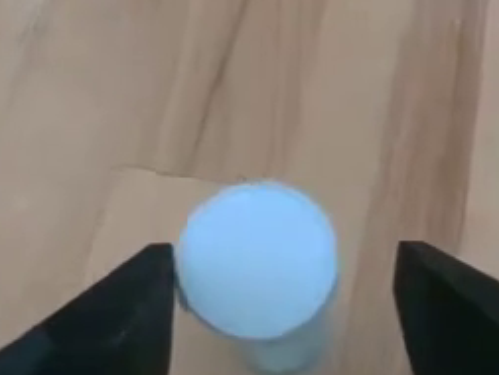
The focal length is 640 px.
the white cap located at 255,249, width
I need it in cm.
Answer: Somewhere near 2.5 centimeters.
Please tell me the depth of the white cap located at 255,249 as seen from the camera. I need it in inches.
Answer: Estimated at 4.0 inches.
